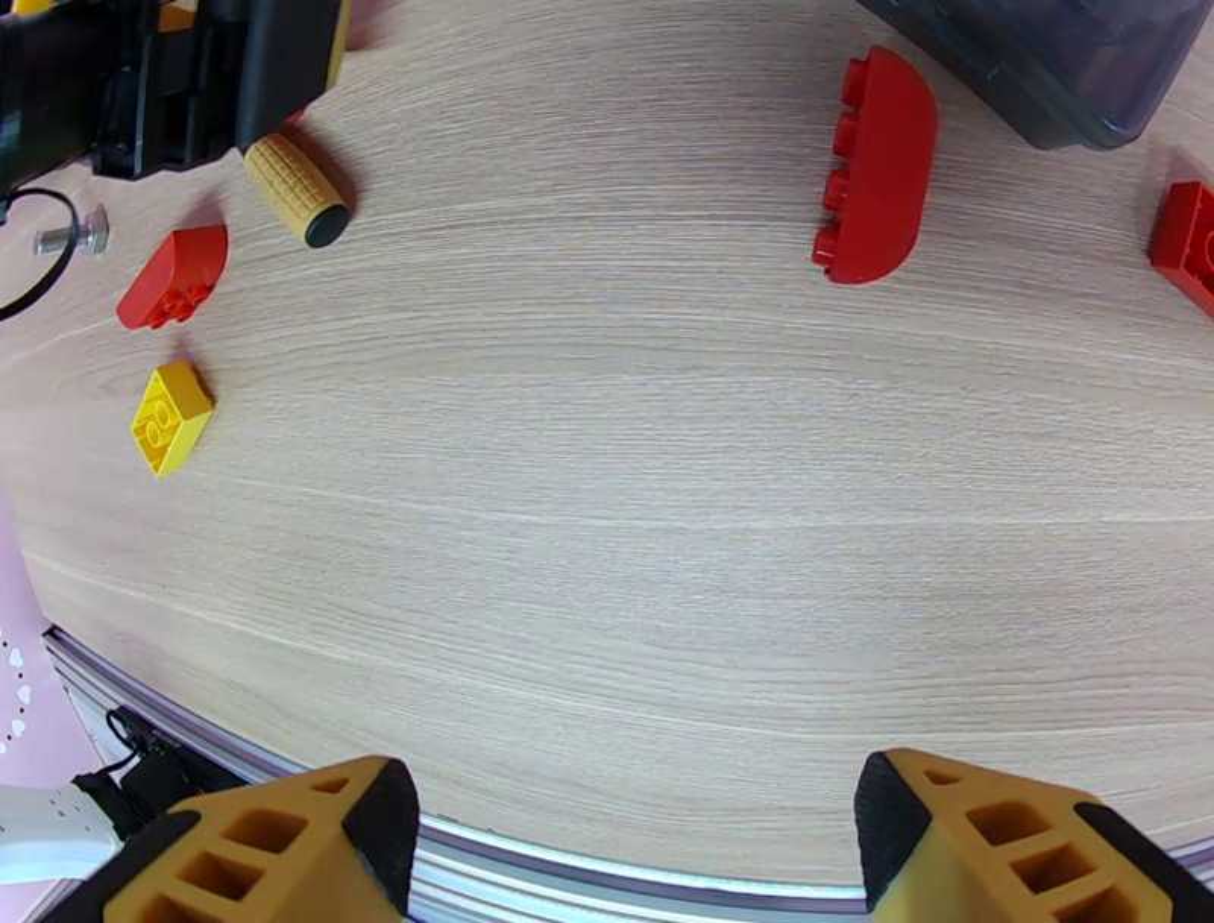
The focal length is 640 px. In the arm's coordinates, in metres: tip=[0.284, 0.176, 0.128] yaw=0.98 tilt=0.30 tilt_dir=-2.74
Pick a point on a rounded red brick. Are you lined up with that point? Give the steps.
Rounded red brick: pixel (873, 167)
Going straight down, the gripper lands at: (732, 518)
Error right in the image ~ 0.036 m
Error up in the image ~ 0.104 m
Image right, in the arm's axes = (cos(yaw), sin(yaw)) = (cos(0.98), sin(0.98)) = (0.557, 0.830)
Image up, in the arm's axes = (-sin(yaw), cos(yaw)) = (-0.830, 0.557)
Move = error right * image right + error up * image up = 0.036 * (0.557, 0.830) + 0.104 * (-0.830, 0.557) = (-0.066, 0.088) m
Goal = tip + move = (0.284, 0.176) + (-0.066, 0.088) = (0.218, 0.264) m
Distance to move = sqrt((-0.066)**2 + 0.088**2) = 0.110 m
Lined up (within 0.02 m)? 0.110 >= 0.02, so no
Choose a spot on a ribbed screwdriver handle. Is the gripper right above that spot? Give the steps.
Ribbed screwdriver handle: pixel (298, 192)
Going straight down, the gripper lands at: (732, 518)
Error right in the image ~ -0.142 m
Error up in the image ~ 0.113 m
Image right, in the arm's axes = (cos(yaw), sin(yaw)) = (cos(0.98), sin(0.98)) = (0.557, 0.830)
Image up, in the arm's axes = (-sin(yaw), cos(yaw)) = (-0.830, 0.557)
Move = error right * image right + error up * image up = -0.142 * (0.557, 0.830) + 0.113 * (-0.830, 0.557) = (-0.173, -0.055) m
Goal = tip + move = (0.284, 0.176) + (-0.173, -0.055) = (0.111, 0.121) m
Distance to move = sqrt((-0.173)**2 + (-0.055)**2) = 0.182 m
Lined up (within 0.02 m)? 0.182 >= 0.02, so no
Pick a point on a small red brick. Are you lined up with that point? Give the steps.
Small red brick: pixel (169, 275)
Going straight down, the gripper lands at: (732, 518)
Error right in the image ~ -0.213 m
Error up in the image ~ 0.095 m
Image right, in the arm's axes = (cos(yaw), sin(yaw)) = (cos(0.98), sin(0.98)) = (0.557, 0.830)
Image up, in the arm's axes = (-sin(yaw), cos(yaw)) = (-0.830, 0.557)
Move = error right * image right + error up * image up = -0.213 * (0.557, 0.830) + 0.095 * (-0.830, 0.557) = (-0.197, -0.124) m
Goal = tip + move = (0.284, 0.176) + (-0.197, -0.124) = (0.087, 0.052) m
Distance to move = sqrt((-0.197)**2 + (-0.124)**2) = 0.233 m
Lined up (within 0.02 m)? 0.233 >= 0.02, so no
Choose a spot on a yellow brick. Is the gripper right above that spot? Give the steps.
Yellow brick: pixel (169, 413)
Going straight down, the gripper lands at: (732, 518)
Error right in the image ~ -0.242 m
Error up in the image ~ 0.034 m
Image right, in the arm's axes = (cos(yaw), sin(yaw)) = (cos(0.98), sin(0.98)) = (0.557, 0.830)
Image up, in the arm's axes = (-sin(yaw), cos(yaw)) = (-0.830, 0.557)
Move = error right * image right + error up * image up = -0.242 * (0.557, 0.830) + 0.034 * (-0.830, 0.557) = (-0.163, -0.182) m
Goal = tip + move = (0.284, 0.176) + (-0.163, -0.182) = (0.121, -0.006) m
Distance to move = sqrt((-0.163)**2 + (-0.182)**2) = 0.244 m
Lined up (within 0.02 m)? 0.244 >= 0.02, so no
